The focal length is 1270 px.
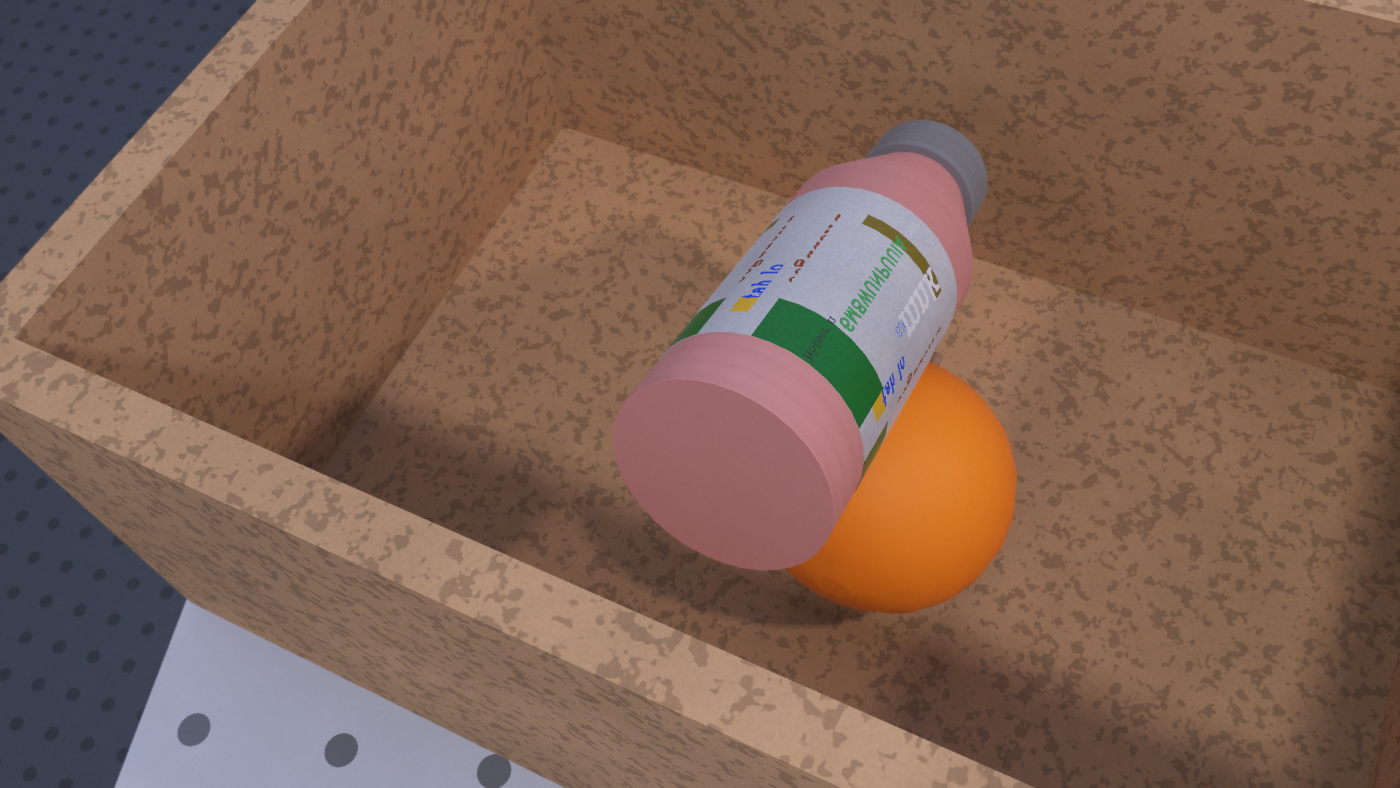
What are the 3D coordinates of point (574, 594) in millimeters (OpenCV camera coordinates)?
(-21, 33, 208)

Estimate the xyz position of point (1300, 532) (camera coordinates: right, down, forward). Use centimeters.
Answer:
(15.4, 3.6, 32.7)

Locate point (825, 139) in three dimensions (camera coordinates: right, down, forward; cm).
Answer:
(3.6, -7.3, 36.7)

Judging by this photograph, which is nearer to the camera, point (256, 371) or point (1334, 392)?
point (256, 371)

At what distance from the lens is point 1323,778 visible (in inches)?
11.61

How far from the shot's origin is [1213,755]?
11.80 inches

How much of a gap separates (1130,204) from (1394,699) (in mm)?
136

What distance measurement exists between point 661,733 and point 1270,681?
173 mm

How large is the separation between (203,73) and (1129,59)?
0.210 metres

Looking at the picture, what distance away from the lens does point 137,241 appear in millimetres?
267

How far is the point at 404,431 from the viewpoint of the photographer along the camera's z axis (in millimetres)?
365

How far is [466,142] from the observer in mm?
371

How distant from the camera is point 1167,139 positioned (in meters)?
0.310

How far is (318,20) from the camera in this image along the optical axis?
0.965 feet

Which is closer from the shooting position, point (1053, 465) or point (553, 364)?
point (1053, 465)

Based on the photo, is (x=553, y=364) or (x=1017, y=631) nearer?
(x=1017, y=631)

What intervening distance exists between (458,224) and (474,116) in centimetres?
3.3

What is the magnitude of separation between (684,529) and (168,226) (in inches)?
5.12

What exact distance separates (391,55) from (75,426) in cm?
13.4

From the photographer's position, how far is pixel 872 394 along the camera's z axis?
236 millimetres

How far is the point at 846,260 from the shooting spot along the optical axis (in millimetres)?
248
